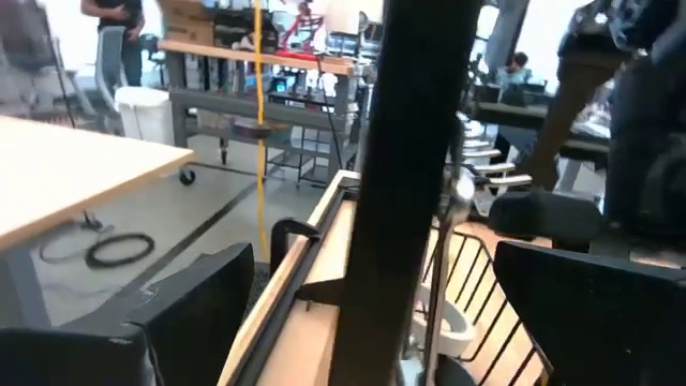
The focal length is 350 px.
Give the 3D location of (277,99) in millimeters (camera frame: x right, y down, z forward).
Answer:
(-482, -680, 2425)

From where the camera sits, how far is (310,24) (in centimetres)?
211.6

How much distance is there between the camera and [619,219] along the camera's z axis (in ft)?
0.672

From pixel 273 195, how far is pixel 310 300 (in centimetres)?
205.1

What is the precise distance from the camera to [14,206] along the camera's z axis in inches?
23.06

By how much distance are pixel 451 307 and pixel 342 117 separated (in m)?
1.898

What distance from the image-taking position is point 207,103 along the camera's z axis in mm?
2219

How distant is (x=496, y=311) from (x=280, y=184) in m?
2.282

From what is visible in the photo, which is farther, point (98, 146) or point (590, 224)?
point (98, 146)

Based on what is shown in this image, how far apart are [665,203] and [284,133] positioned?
7.953 feet

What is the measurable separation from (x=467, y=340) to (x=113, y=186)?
719 mm

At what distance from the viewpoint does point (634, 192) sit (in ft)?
0.663

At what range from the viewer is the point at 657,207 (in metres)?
0.195

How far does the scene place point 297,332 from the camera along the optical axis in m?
0.393

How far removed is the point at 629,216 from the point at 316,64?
6.497ft

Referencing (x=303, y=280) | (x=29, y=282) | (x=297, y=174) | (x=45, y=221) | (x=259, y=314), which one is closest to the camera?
(x=259, y=314)

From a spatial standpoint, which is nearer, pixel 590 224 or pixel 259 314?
pixel 590 224

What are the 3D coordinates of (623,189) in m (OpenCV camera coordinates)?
(0.166, -0.004, 0.206)

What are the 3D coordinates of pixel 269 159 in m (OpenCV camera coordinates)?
(-0.656, -0.320, 2.985)

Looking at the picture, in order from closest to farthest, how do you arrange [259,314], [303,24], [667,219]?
[667,219], [259,314], [303,24]

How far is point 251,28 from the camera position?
86.98 inches

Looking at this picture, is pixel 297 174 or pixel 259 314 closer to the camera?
pixel 259 314

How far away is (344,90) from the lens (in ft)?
6.926
